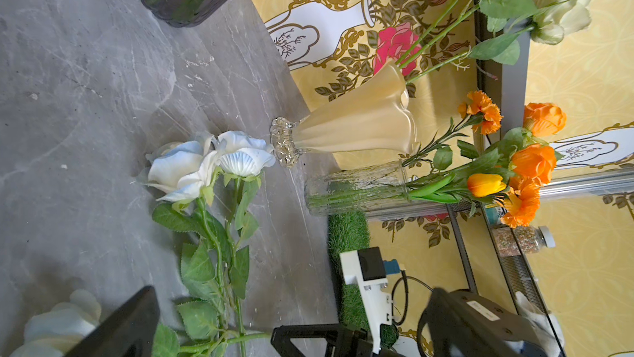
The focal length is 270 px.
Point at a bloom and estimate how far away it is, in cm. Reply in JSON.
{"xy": [543, 116], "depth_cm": 49.0}
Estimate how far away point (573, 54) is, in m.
0.56
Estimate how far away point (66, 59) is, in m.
0.22
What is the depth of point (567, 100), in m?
0.63
